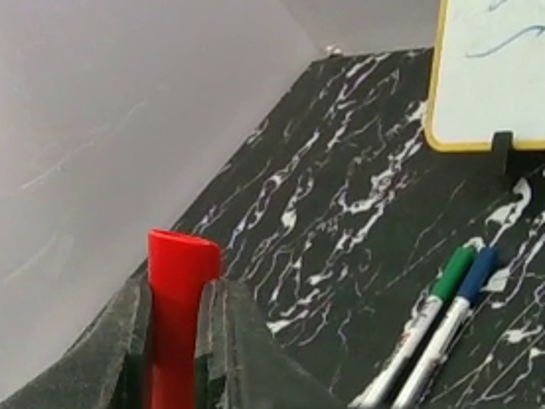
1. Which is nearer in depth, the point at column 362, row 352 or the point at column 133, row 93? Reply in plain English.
Of the point at column 133, row 93 and the point at column 362, row 352, the one nearer the lens is the point at column 362, row 352.
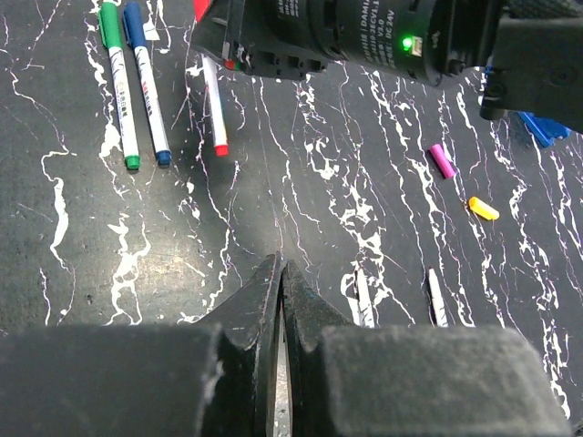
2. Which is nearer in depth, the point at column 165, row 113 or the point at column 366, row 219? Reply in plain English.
Of the point at column 366, row 219 and the point at column 165, row 113, the one nearer the lens is the point at column 165, row 113.
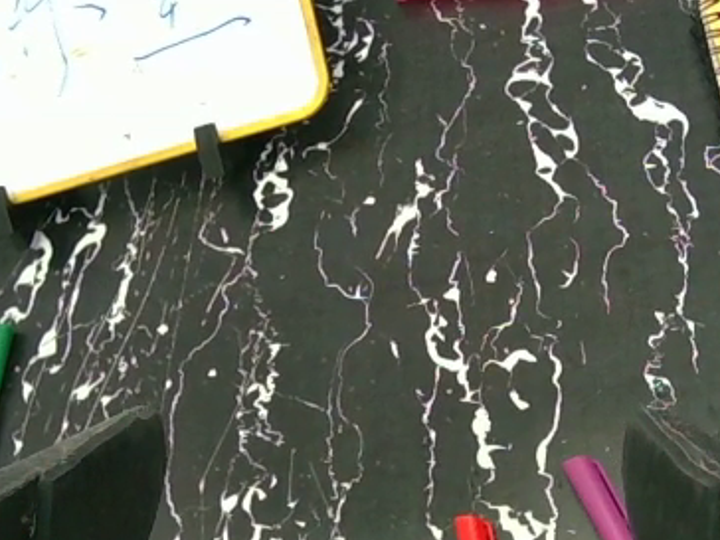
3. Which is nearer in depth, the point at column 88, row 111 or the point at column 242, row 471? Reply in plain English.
Of the point at column 242, row 471 and the point at column 88, row 111, the one nearer the lens is the point at column 242, row 471.
